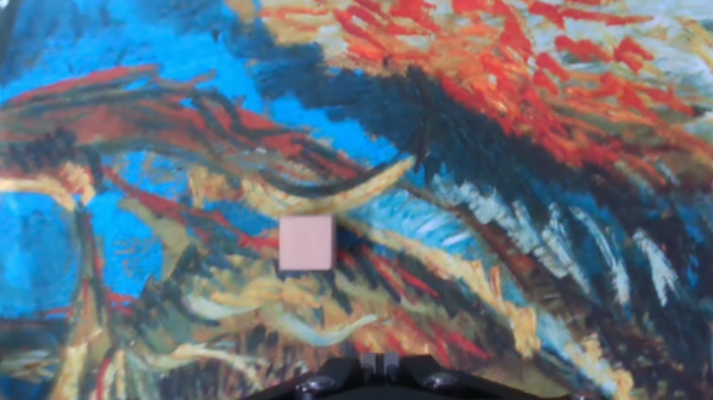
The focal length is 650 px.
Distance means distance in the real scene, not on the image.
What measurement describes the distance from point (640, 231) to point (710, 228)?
1.66 inches

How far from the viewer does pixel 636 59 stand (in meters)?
0.38

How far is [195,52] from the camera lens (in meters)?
0.40

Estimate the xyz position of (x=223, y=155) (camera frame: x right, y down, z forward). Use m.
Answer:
(-0.081, -0.027, 0.398)

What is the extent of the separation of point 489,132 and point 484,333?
122 millimetres

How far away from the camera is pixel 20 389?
40.6 cm

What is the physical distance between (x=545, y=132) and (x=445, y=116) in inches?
2.43

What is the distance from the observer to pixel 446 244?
0.39 metres

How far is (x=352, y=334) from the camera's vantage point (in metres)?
0.40

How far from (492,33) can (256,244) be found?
19.2 cm

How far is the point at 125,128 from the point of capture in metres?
0.40

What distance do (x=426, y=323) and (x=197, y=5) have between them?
237 mm

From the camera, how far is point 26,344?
15.97 inches

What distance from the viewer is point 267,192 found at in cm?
39.7

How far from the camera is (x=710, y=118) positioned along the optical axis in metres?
0.38

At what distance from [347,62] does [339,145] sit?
0.05 meters

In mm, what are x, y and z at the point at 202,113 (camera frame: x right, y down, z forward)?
(-93, -52, 398)

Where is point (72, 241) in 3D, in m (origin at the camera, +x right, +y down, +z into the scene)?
(-0.171, 0.025, 0.403)
